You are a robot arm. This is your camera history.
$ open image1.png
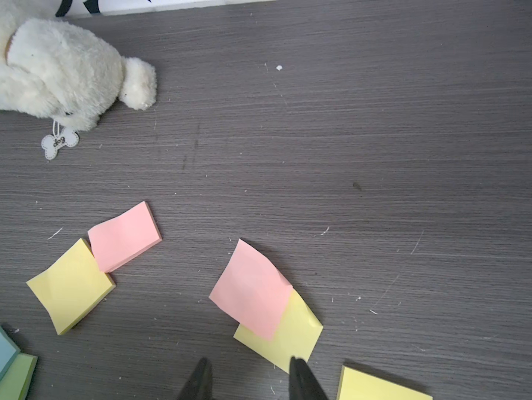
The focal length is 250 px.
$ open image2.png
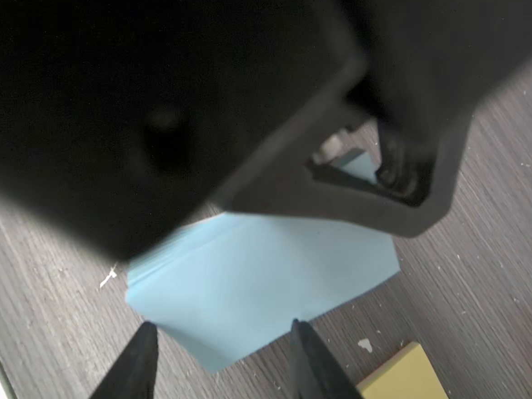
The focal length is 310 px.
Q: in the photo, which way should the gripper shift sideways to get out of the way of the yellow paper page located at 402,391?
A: left
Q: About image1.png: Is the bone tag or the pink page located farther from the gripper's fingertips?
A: bone tag
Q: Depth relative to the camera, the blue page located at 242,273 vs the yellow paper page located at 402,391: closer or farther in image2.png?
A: closer
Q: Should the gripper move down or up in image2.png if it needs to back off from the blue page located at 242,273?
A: down
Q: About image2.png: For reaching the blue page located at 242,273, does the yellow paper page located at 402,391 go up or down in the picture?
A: up
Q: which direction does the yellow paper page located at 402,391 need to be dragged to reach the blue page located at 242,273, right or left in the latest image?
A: left
